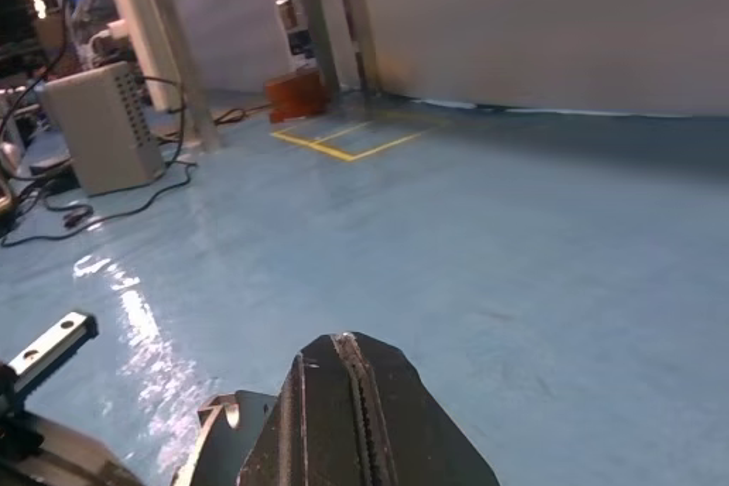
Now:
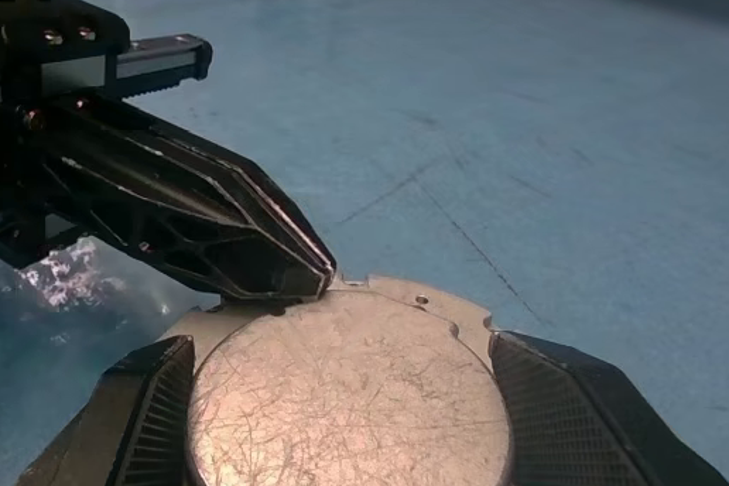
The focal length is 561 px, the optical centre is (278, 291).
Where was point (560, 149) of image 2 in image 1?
[526, 377]
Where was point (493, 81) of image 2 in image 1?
[475, 298]
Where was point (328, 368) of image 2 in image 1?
out of view
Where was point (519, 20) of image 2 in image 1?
[515, 216]
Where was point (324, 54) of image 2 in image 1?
[325, 288]
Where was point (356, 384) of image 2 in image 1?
out of view
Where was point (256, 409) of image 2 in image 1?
out of view
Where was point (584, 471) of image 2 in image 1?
on the gripper
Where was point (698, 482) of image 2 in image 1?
on the gripper
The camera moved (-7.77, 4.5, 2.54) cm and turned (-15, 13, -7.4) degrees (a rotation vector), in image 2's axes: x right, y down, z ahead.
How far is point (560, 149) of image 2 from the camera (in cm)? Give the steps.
Match in image 1: (526, 377)
Lens distortion: small
With the camera's turn undone = (526, 377) rotated by (15, -13, 7.4) degrees = (381, 249)
Shift in x = 381 - 560 = -179 px
Pixels from centre = 381 - 278 = 103 px
Depth = (focal length * move right - pixels from centre * move ahead) / shift = (561 * (-7.77) - 103 * 2.54) / (-179) = (-4358.97 - 261.62) / (-179) = -4620.59 / (-179) = 25.8 cm
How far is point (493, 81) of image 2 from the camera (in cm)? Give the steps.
Match in image 1: (475, 298)
Lens distortion: small
With the camera's turn undone = (475, 298) rotated by (15, -13, 7.4) degrees = (350, 168)
Shift in x = 350 - 493 = -143 px
Pixels from centre = 350 - 278 = 72 px
Depth = (focal length * move right - pixels from centre * move ahead) / shift = (561 * (-7.77) - 72 * 2.54) / (-143) = (-4358.97 - 182.88) / (-143) = -4541.85 / (-143) = 31.8 cm
